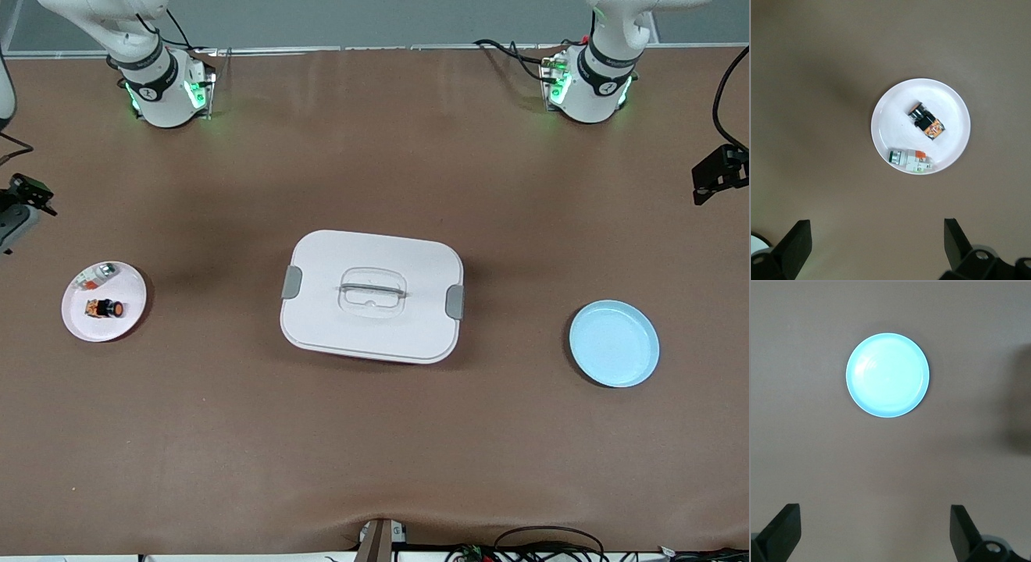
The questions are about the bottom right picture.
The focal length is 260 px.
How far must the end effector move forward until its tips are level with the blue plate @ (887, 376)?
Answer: 42.6 centimeters in the pointing direction.
